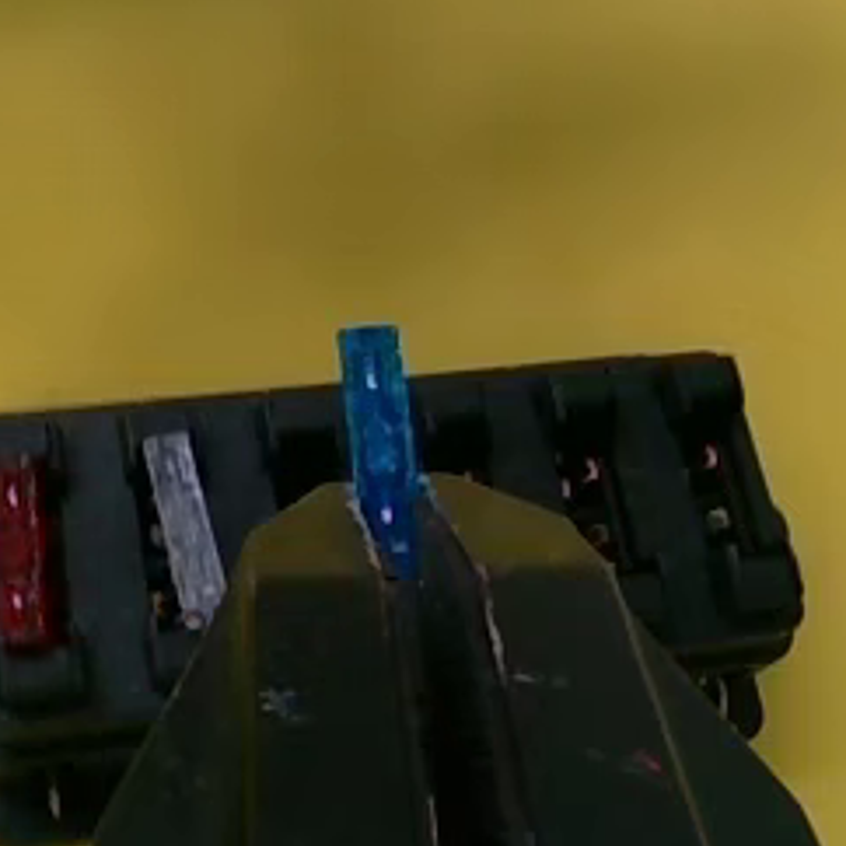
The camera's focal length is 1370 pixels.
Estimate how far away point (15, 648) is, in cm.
13.8
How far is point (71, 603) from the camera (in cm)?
14.3
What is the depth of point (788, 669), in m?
0.165
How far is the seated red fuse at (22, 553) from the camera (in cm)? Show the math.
Physical size ≈ 2.0 cm
Opposite edges: (16, 462), (29, 647)
Size in pixels = √((29 - 16)² + (647 - 462)²) = 185 px
Distance = focal length × physical size / size in pixels = 1370 × 2.0 / 185 = 14.8 cm
